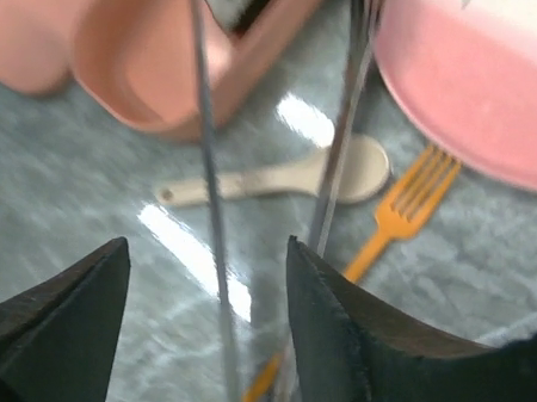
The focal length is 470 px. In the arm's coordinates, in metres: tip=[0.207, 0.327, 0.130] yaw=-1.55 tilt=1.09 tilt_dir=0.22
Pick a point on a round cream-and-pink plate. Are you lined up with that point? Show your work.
Round cream-and-pink plate: at (487, 37)
Where the gripper would land if lowered straight down: (288, 261)
Error right in the image: about 0.105 m
Error up in the image: about 0.110 m
Image right, in the arm's axes = (cos(yaw), sin(yaw)) = (cos(-1.55), sin(-1.55)) = (0.021, -1.000)
Image up, in the arm's axes = (-sin(yaw), cos(yaw)) = (1.000, 0.021)
Move = error right * image right + error up * image up = 0.105 * (0.021, -1.000) + 0.110 * (1.000, 0.021) = (0.112, -0.103) m
New position = tip + move = (0.207, 0.327) + (0.112, -0.103) = (0.319, 0.224) m
Length of the move = sqrt(0.112^2 + (-0.103)^2) = 0.152 m
Lined up (within 0.02 m)? 0.152 >= 0.02, so no
